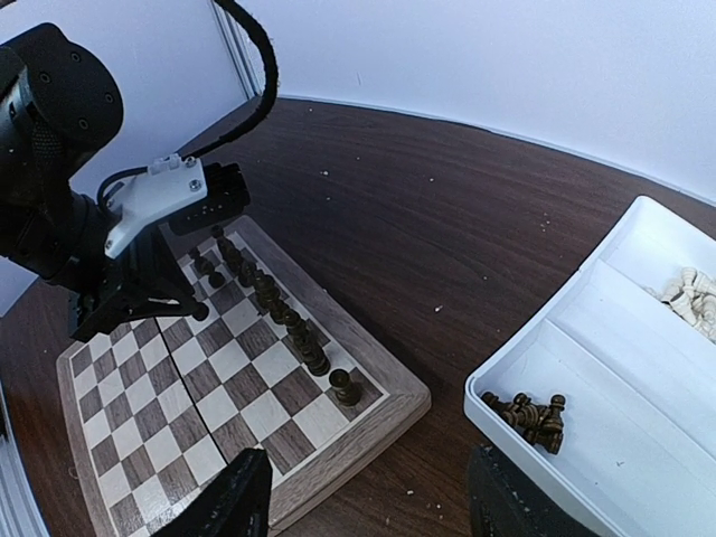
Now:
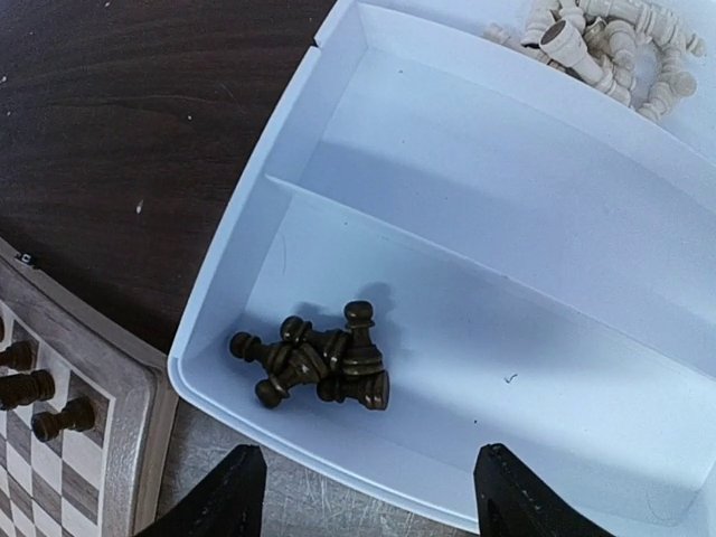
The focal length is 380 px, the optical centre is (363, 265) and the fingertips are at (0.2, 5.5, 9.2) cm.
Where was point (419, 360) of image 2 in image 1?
[578, 439]
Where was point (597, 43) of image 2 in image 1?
[698, 307]
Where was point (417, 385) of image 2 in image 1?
[573, 451]
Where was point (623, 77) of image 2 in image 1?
[706, 326]
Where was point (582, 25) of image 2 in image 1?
[691, 295]
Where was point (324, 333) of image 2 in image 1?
[538, 406]
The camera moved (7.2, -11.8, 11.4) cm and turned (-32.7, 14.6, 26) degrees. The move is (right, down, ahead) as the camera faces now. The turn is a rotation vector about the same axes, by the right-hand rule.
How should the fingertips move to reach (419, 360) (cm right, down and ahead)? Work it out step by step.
In image 1: (578, 439)
Lens distortion: too large to triangulate
Depth by eye ≈ 14.7 cm
Right of the camera = (x - centre x) · depth / focal length = (419 - 363) · 14.7 / 380 = 2.2 cm
Down from the camera = (y - centre y) · depth / focal length = (360 - 265) · 14.7 / 380 = 3.7 cm
Offset = (right, down, depth) - fingertips = (2.2, 3.7, 14.7) - (0.2, 5.5, 9.2) = (2.0, -1.8, 5.5) cm
Would closing now pinch that exact spot? no
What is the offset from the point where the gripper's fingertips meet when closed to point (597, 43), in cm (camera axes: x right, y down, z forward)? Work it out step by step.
In image 1: (698, 307)
Lens distortion: too large to triangulate
Depth by eye ≈ 12.5 cm
Right of the camera ≈ 10.3 cm
Down from the camera ≈ -9.8 cm
Offset = (right, down, depth) - fingertips = (10.3, -9.8, 12.5) - (0.2, 5.5, 9.2) = (10.1, -15.3, 3.3) cm
Would closing now pinch that exact spot? no
